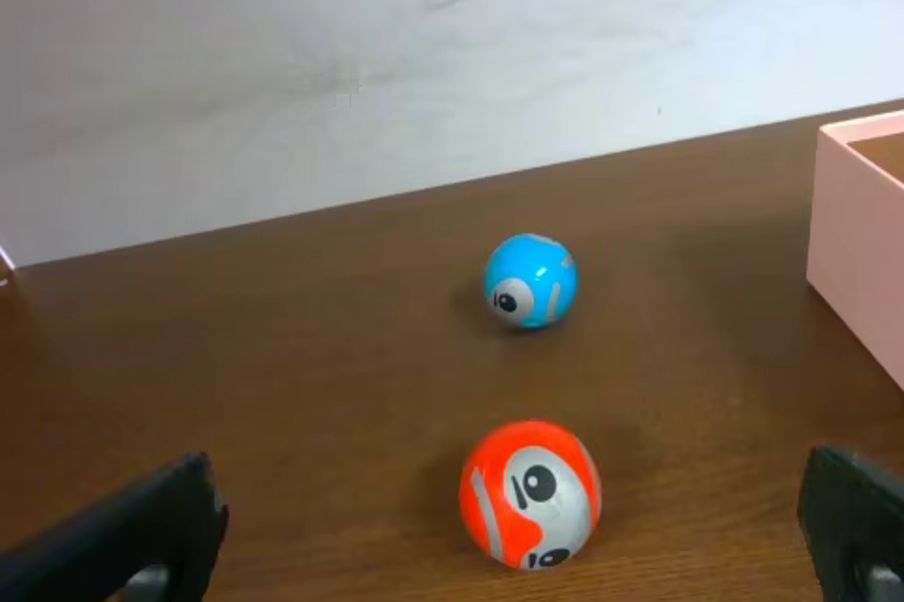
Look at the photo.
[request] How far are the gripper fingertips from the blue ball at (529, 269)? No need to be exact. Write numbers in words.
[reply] Twenty-eight centimetres
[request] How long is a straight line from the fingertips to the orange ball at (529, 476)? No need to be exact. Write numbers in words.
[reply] Fourteen centimetres
